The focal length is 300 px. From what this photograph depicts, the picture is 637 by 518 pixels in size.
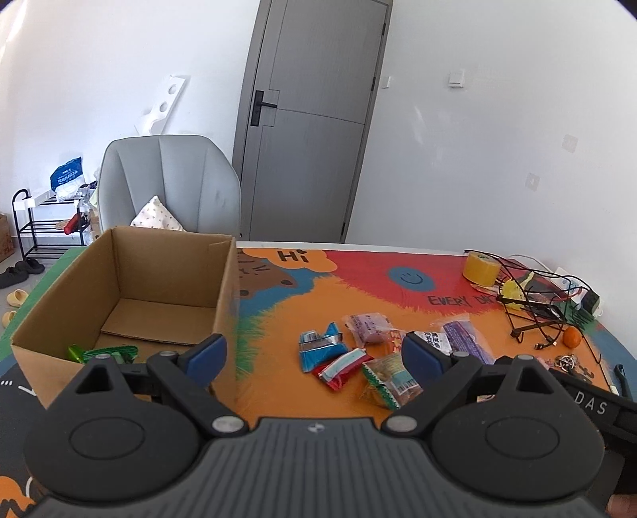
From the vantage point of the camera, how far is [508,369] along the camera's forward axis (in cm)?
8.0

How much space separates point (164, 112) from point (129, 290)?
1559 mm

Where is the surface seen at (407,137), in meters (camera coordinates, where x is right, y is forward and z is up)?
(0.500, 1.438, 0.699)

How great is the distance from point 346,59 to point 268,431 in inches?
81.39

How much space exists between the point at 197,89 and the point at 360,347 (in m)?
1.778

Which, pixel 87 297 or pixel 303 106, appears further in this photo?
pixel 303 106

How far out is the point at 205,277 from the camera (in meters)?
0.320

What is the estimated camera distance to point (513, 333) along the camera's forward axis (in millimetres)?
394

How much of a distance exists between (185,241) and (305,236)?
6.072 feet

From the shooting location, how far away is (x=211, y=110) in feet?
5.044

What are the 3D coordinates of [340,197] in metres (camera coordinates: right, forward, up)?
(0.182, 2.059, 0.492)

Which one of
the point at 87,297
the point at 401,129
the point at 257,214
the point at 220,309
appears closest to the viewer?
the point at 220,309

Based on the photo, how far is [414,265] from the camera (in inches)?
22.86

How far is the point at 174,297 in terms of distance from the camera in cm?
32.6

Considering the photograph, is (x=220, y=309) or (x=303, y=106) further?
(x=303, y=106)

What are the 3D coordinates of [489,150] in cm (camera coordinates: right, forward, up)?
(66.3, 91.9, 44.4)

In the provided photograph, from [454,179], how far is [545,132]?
49.3 centimetres

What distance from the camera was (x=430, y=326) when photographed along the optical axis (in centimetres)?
38.6

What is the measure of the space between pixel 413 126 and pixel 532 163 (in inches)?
30.55

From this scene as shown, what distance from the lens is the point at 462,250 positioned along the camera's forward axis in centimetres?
109.5

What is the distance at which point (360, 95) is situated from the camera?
5.652 ft

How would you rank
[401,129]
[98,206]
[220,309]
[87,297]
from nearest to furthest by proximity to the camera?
[220,309]
[87,297]
[98,206]
[401,129]
